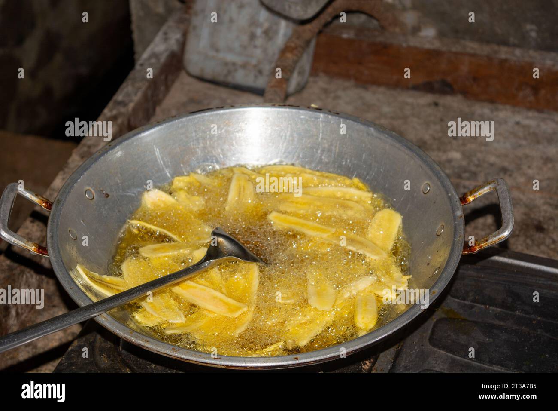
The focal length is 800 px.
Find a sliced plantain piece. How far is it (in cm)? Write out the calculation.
Position in the image: (320, 205)
Endpoints: (281, 202), (364, 210)
Size in the image = √((364 - 281)² + (210 - 202)²) = 83 px
True size ≈ 9.8 cm
Distance = focal length · true size / size in the image = 800 · 9.8 / 83 = 94.5 cm
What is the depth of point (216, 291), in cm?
82.5
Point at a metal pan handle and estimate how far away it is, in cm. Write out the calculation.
Position in the image: (503, 210)
Endpoints: (486, 247), (497, 178)
Size in the image = √((497 - 486)² + (247 - 178)²) = 70 px
True size ≈ 7.1 cm
Distance = focal length · true size / size in the image = 800 · 7.1 / 70 = 81.1 cm
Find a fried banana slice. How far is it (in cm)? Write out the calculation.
Position in the image: (210, 299)
Endpoints: (173, 286), (244, 311)
Size in the image = √((244 - 173)² + (311 - 286)²) = 75 px
True size ≈ 7.7 cm
Distance = focal length · true size / size in the image = 800 · 7.7 / 75 = 82.1 cm
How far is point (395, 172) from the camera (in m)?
0.941
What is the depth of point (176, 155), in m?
0.986
